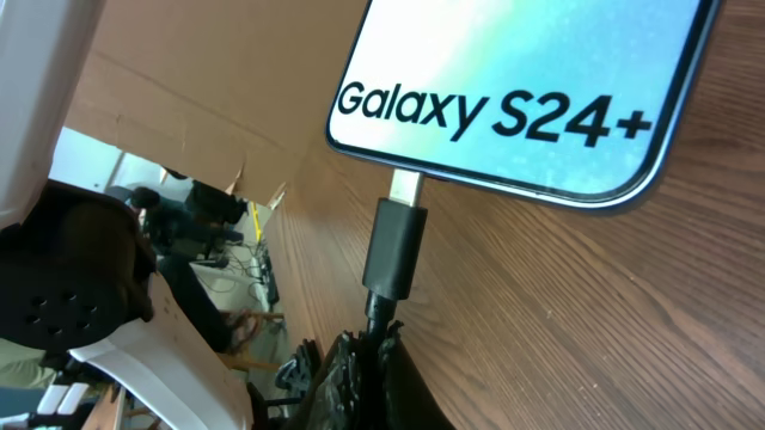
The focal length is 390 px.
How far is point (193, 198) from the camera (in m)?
3.427
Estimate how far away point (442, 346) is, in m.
0.415
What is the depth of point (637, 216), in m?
0.314
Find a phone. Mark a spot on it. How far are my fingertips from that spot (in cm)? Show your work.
Where the fingertips would meet: pixel (378, 355), depth ≈ 9.5 cm
Phone: pixel (514, 97), depth ≈ 6.9 cm
Ahead = object depth − fingertip depth = 6.9 − 9.5 = -2.6 cm
Right of the fingertips ≈ 2.4 cm
Down from the fingertips ≈ -5.6 cm
Total distance = √(ahead² + right² + down²) = √((-2.6)² + 2.4² + (-5.6)²) = 6.6 cm
